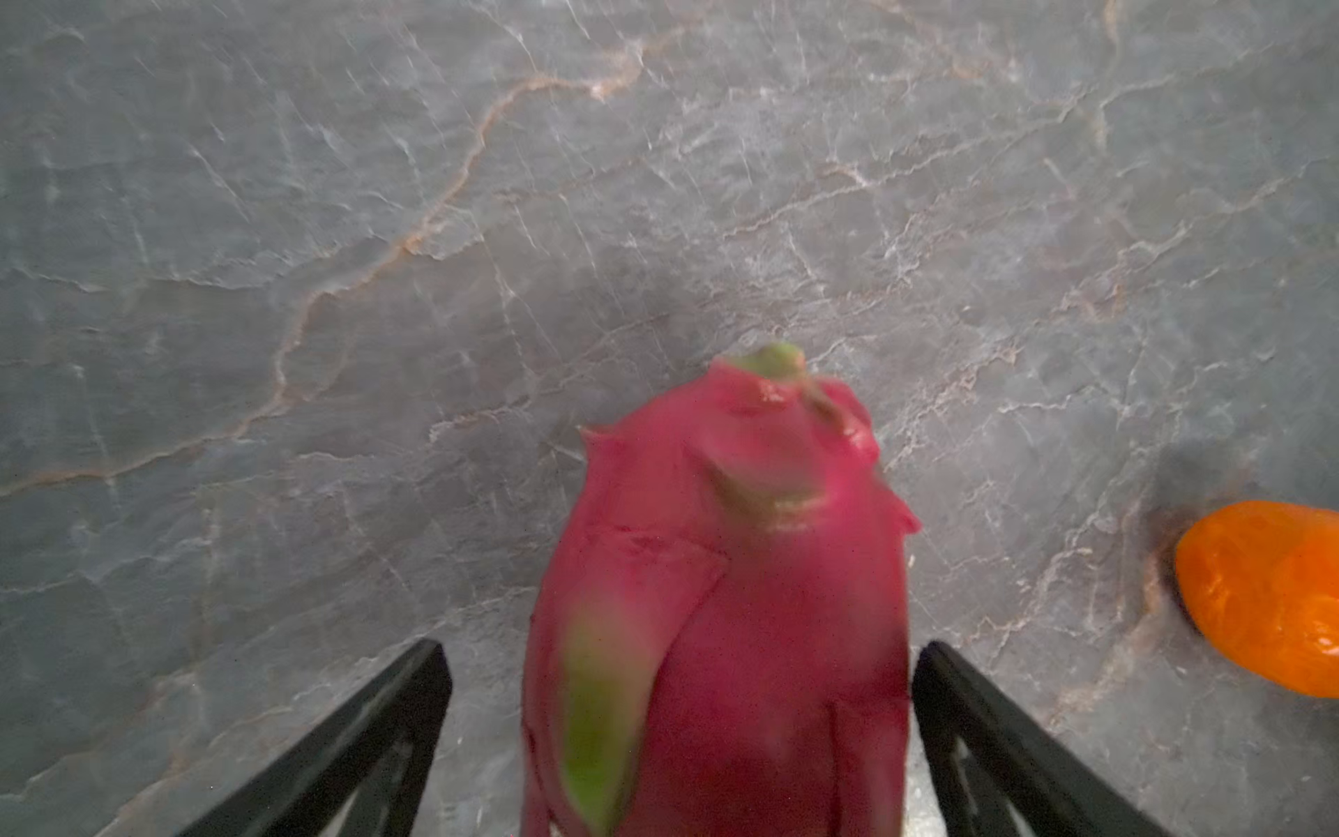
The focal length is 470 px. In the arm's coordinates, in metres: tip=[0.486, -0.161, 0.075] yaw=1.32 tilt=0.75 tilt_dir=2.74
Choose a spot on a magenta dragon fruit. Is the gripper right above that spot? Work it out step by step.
Magenta dragon fruit: at (724, 616)
Going straight down, the gripper lands at: (673, 675)
Gap right in the image ≈ 0.006 m
Gap up in the image ≈ 0.013 m
Image right, in the arm's axes = (cos(yaw), sin(yaw)) = (cos(1.32), sin(1.32)) = (0.248, 0.969)
Image up, in the arm's axes = (-sin(yaw), cos(yaw)) = (-0.969, 0.248)
Move = gap right × image right + gap up × image up = 0.006 × (0.248, 0.969) + 0.013 × (-0.969, 0.248) = (-0.011, 0.009) m
Target = tip + move = (0.486, -0.161) + (-0.011, 0.009) = (0.475, -0.152) m
Length of the move = √((-0.011)² + 0.009²) = 0.014 m
Lined up (within 0.02 m)? 0.014 < 0.02, so yes
